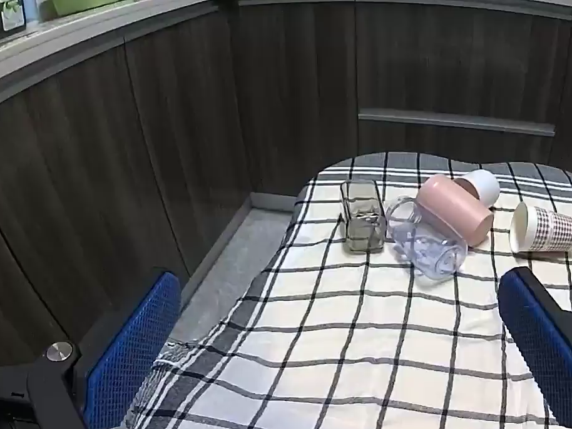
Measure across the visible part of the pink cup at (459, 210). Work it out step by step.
Physical span ≈ 11.9 cm
Edge pixels: (424, 183), (488, 233)
Apparent span = √((488 − 424)² + (233 − 183)²) = 81 px
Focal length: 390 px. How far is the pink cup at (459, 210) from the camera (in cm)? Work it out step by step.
Depth = focal length × physical span ÷ apparent span = 390 × 11.9 ÷ 81 = 57.3 cm
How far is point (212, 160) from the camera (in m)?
1.079
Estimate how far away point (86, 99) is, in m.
0.585
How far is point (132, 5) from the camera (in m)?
0.641
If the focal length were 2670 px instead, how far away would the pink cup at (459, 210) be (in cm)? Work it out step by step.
Depth = focal length × physical span ÷ apparent span = 2670 × 11.9 ÷ 81 = 392.3 cm
